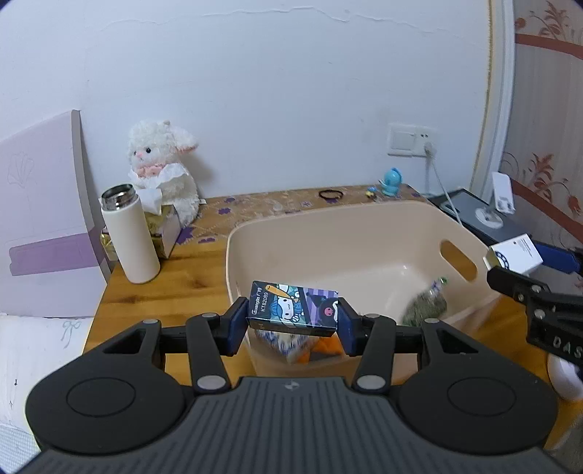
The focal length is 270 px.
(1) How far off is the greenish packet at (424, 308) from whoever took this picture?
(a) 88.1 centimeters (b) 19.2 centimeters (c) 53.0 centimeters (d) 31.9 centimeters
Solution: d
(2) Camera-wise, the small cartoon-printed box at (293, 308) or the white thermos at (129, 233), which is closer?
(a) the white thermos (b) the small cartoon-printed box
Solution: b
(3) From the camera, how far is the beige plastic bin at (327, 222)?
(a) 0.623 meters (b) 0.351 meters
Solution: b
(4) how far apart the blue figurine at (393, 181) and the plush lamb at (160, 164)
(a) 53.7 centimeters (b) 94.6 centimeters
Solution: a
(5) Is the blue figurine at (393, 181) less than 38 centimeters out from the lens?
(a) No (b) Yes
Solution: a
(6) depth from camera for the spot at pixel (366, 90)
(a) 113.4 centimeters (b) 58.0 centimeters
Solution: b
